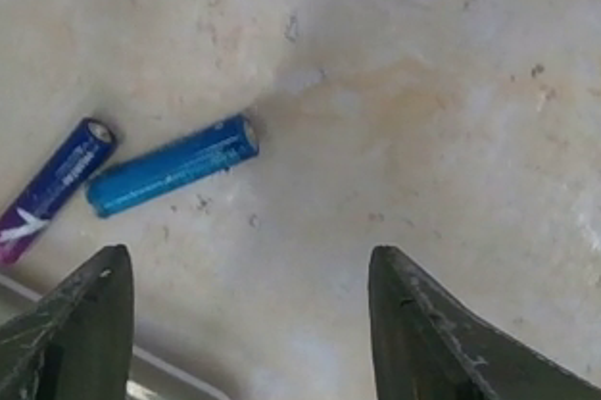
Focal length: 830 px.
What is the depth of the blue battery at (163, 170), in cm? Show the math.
Real span ≈ 4.2 cm
Edges: (91, 201), (254, 132)
Span in the image = √((254 − 91)² + (201 − 132)²) = 177 px
Depth = focal length × real span ÷ span in the image = 830 × 4.2 ÷ 177 = 19.7 cm
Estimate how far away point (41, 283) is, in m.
0.213
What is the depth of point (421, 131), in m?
0.187
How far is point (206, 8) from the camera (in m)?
0.190
